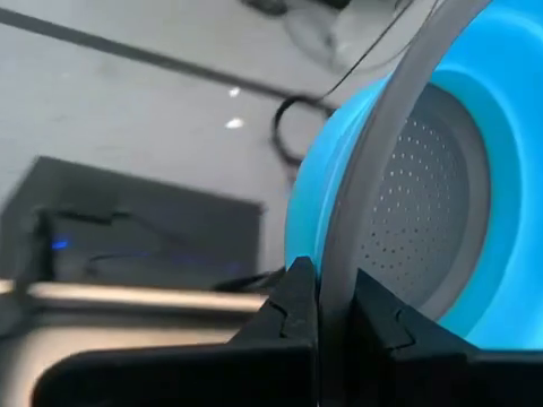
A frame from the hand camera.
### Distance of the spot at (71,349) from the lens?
287 millimeters

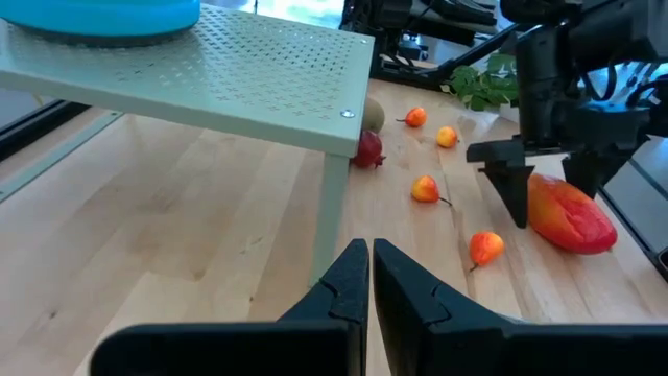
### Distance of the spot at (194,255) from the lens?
296 millimeters

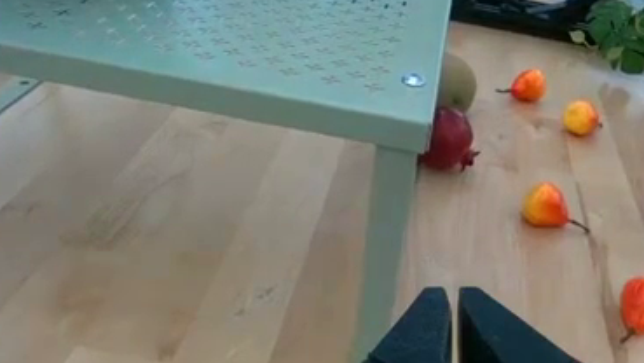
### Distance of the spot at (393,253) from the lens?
229 millimeters

